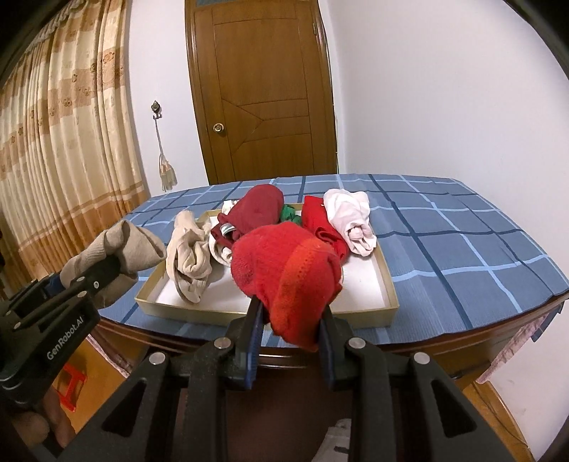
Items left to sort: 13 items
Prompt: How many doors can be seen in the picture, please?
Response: There is one door.

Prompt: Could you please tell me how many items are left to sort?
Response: There are 13 items left to sort.

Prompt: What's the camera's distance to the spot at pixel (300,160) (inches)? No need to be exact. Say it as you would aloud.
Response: fifty-six inches

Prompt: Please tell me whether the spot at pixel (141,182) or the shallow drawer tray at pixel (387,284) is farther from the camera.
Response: the spot at pixel (141,182)

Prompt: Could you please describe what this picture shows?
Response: A robot's black grippers are in front of a table with a blue checked cover, where a shallow tray holds several pieces of crumpled cloth, with a wooden door and a curtain in the background.

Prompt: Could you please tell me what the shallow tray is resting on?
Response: The blue-covered table

